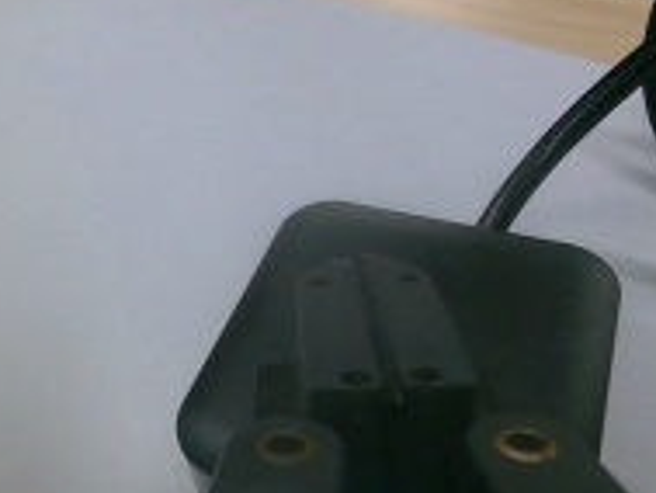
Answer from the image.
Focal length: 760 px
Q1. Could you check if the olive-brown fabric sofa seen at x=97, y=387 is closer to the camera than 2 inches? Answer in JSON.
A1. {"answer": null}

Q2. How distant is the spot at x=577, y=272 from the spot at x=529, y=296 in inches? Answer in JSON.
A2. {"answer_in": 0.4}

